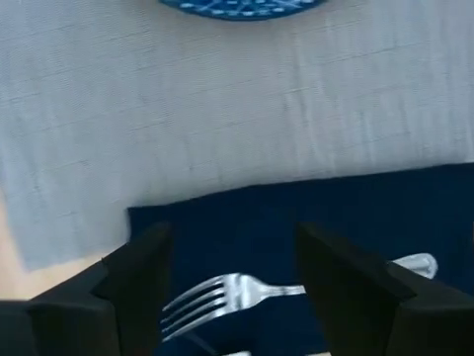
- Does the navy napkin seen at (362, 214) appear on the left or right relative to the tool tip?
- The navy napkin seen at (362, 214)? right.
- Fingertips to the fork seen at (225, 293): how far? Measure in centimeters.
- Estimated at 11.7 centimeters.
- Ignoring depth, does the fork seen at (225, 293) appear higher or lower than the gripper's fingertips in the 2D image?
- The fork seen at (225, 293) is lower in the 2D image.
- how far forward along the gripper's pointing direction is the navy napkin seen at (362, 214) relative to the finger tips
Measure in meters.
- Estimated 0.097 meters.
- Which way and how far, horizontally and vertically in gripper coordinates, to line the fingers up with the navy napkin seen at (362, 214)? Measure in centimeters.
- It's 9.3 centimeters to the right and 3.8 centimeters down in the gripper's frame.
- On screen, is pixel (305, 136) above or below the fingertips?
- In the image, pixel (305, 136) is above the fingertips.
